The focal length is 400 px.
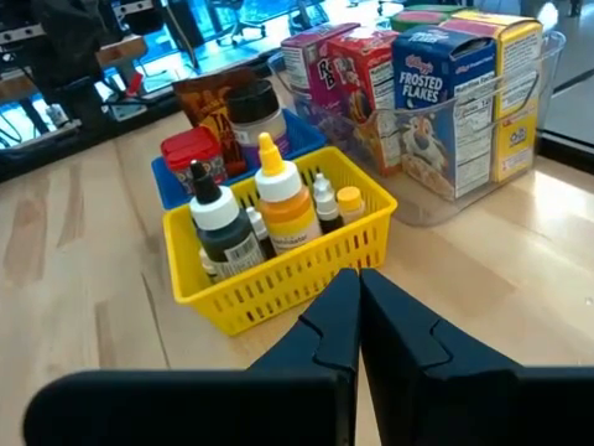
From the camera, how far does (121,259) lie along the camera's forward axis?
1.307ft

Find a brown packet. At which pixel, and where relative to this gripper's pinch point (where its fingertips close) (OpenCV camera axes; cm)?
(208, 96), offset (-9.9, -13.4, 26.6)

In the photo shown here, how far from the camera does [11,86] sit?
1.461 meters

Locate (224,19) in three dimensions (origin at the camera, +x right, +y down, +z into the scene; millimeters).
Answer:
(-811, -2309, 4609)

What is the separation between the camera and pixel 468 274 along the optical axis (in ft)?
0.889

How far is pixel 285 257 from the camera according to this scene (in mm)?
250

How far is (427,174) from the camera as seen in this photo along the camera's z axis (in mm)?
342

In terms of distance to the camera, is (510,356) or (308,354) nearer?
(308,354)

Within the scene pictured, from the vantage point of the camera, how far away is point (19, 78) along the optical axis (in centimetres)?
146.5

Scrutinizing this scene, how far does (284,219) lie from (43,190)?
1.578 ft

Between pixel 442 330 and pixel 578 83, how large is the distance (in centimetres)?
276.1

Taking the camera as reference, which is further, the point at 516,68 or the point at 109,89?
the point at 109,89

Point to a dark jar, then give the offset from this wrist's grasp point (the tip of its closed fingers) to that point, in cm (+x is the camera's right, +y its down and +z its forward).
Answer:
[253, 114], offset (-5.4, -10.7, 22.6)

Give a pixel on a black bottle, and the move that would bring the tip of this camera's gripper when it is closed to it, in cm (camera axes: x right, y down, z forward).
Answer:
(218,226), offset (-6.5, -1.6, 13.7)

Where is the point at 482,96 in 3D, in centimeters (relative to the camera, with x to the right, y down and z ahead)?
(13.2, -9.0, 27.6)

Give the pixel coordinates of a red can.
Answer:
(191,154)

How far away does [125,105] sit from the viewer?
2.385 feet

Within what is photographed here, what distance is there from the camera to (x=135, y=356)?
11.65 inches

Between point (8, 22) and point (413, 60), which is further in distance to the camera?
point (8, 22)

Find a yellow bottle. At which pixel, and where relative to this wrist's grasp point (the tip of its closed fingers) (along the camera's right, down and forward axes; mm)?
[284, 203], offset (-26, -30, 140)

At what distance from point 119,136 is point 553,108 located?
86.46 inches

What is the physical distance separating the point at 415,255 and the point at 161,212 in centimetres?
28.4
